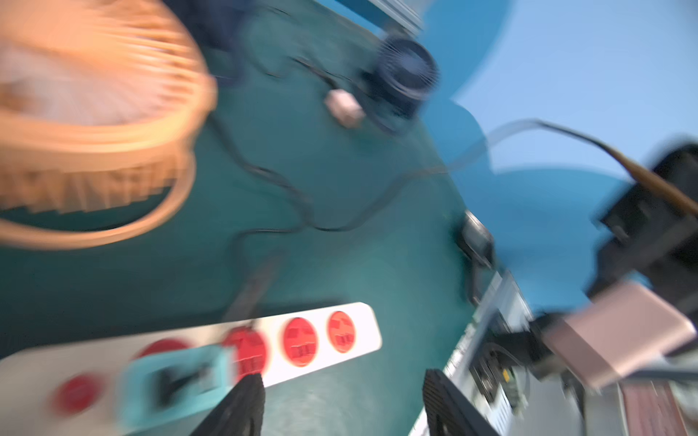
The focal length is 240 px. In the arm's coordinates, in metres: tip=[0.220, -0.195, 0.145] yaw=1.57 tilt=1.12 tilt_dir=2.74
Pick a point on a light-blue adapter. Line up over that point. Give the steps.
Light-blue adapter: pixel (174, 381)
Spot straight below the gripper: (235, 375)
Offset right in the image ≈ -0.045 m
Offset up in the image ≈ -0.003 m
Image right, in the arm's axes = (cos(yaw), sin(yaw)) = (cos(1.57), sin(1.57)) = (0.001, 1.000)
Image up, in the arm's axes = (-sin(yaw), cos(yaw)) = (-1.000, 0.001)
Move = offset right × image right + offset up × image up = -0.045 × (0.001, 1.000) + (-0.003) × (-1.000, 0.001) = (0.003, -0.045) m
Goal = tip + move = (0.220, -0.195) + (0.003, -0.045) = (0.223, -0.240) m
Distance to move = √(0.003² + (-0.045)²) = 0.045 m
Already lined up (within 0.02 m)? 0.045 ≥ 0.02, so no
